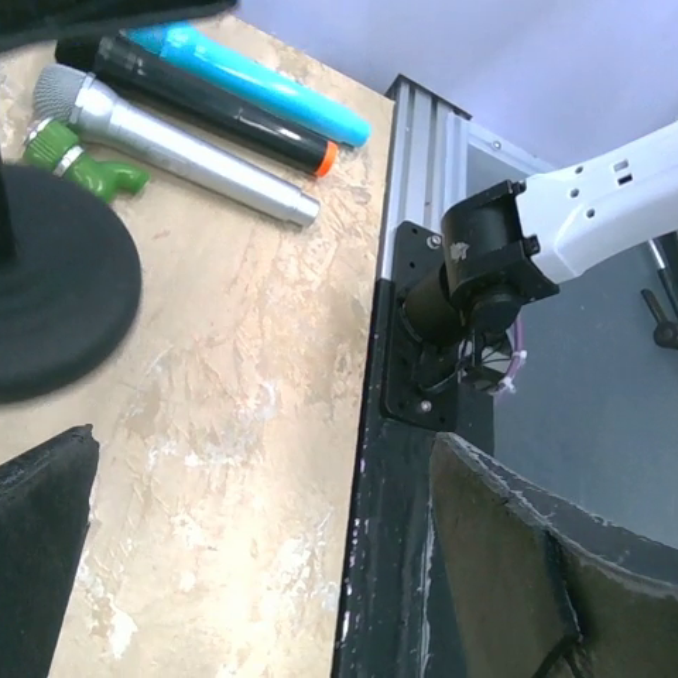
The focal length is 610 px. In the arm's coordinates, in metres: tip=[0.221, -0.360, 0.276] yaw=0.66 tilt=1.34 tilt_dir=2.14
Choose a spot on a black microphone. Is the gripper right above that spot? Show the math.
Black microphone: pixel (151, 81)
Where the gripper would land: (111, 572)
Error right in the image ~ -0.025 m, after correcting for the viewing angle (in raw pixels, the point is right of the landing spot)
Error up in the image ~ 0.364 m
Image right, in the arm's axes = (cos(yaw), sin(yaw)) = (cos(0.66), sin(0.66)) = (0.790, 0.613)
Image up, in the arm's axes = (-sin(yaw), cos(yaw)) = (-0.613, 0.790)
Move = error right * image right + error up * image up = -0.025 * (0.790, 0.613) + 0.364 * (-0.613, 0.790) = (-0.243, 0.272) m
Goal = tip + move = (0.221, -0.360) + (-0.243, 0.272) = (-0.022, -0.088) m
Distance to move = sqrt((-0.243)**2 + 0.272**2) = 0.365 m
Lined up (within 0.02 m)? 0.365 >= 0.02, so no
